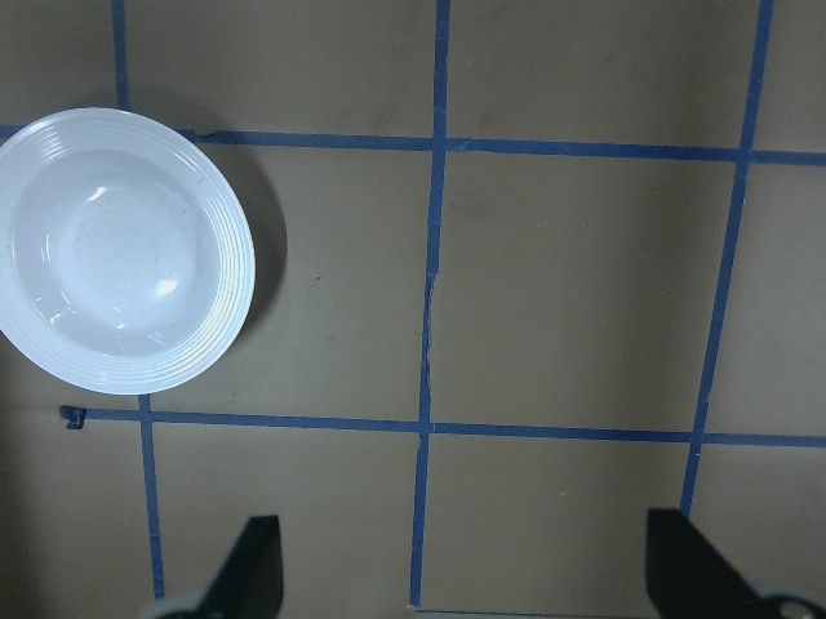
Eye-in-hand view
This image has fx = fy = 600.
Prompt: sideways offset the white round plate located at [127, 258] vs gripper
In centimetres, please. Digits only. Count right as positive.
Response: -24.9

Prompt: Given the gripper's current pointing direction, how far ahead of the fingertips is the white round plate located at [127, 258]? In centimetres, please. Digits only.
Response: 33.9

